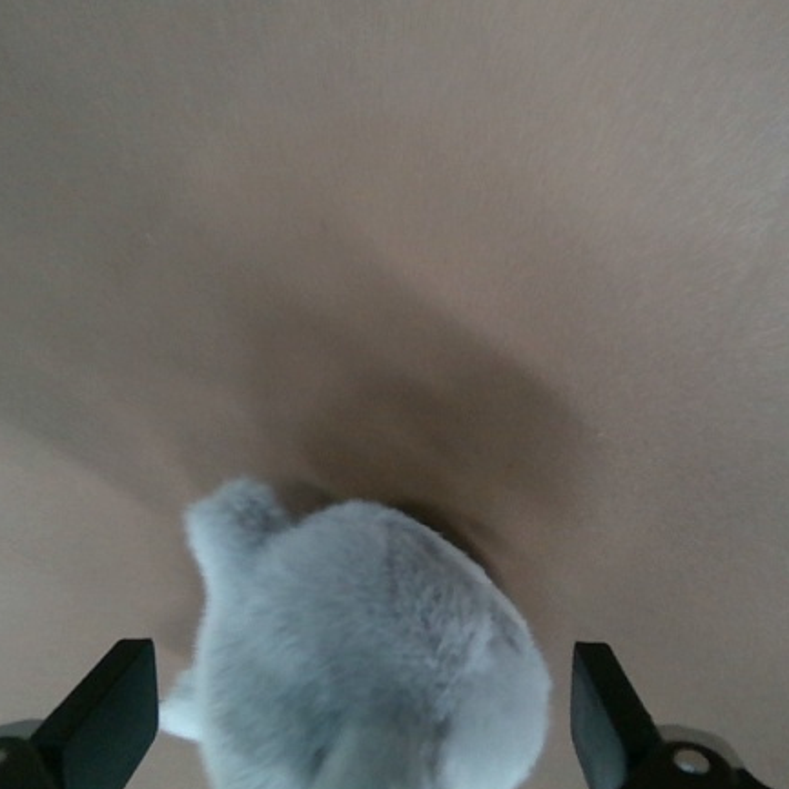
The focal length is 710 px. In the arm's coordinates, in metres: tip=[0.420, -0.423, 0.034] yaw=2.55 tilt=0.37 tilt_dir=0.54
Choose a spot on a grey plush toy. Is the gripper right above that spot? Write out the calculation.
Grey plush toy: pixel (359, 698)
Where the gripper would land: (364, 682)
Error right in the picture: about 0.005 m
Error up in the picture: about 0.018 m, after correcting for the viewing angle (in raw pixels, the point is below the landing spot)
Picture right, in the arm's axes = (cos(yaw), sin(yaw)) = (cos(2.55), sin(2.55)) = (-0.830, 0.558)
Picture up, in the arm's axes = (-sin(yaw), cos(yaw)) = (-0.558, -0.830)
Move = error right * picture right + error up * picture up = 0.005 * (-0.830, 0.558) + 0.018 * (-0.558, -0.830) = (-0.014, -0.012) m
Goal = tip + move = (0.420, -0.423) + (-0.014, -0.012) = (0.406, -0.435) m
Distance to move = sqrt((-0.014)^2 + (-0.012)^2) = 0.018 m
Lined up (within 0.02 m)? 0.018 < 0.02, so yes
